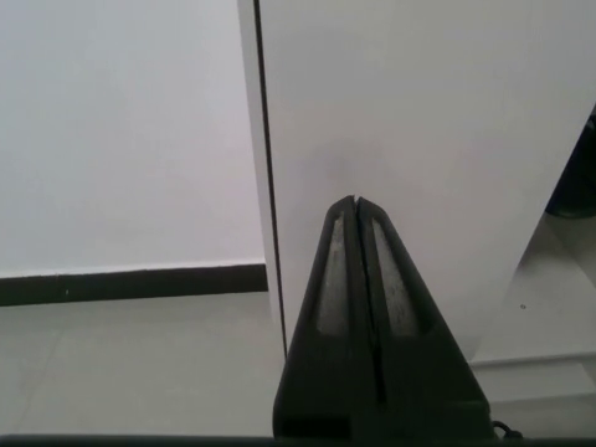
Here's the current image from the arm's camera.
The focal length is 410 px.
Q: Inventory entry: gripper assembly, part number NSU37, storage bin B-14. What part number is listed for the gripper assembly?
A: The part number listed for the gripper assembly is NSU37.
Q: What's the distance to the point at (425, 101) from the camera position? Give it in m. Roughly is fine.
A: 0.28
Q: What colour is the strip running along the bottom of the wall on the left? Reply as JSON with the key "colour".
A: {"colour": "black"}
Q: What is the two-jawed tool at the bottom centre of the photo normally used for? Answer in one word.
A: Gripping
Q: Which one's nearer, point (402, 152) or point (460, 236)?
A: point (402, 152)
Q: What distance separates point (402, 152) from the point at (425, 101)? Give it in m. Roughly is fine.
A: 0.04
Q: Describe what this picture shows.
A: A dark gripper with its two jaws together points toward a plain white panel, with a white wall, a dark baseboard and a pale floor to the left.
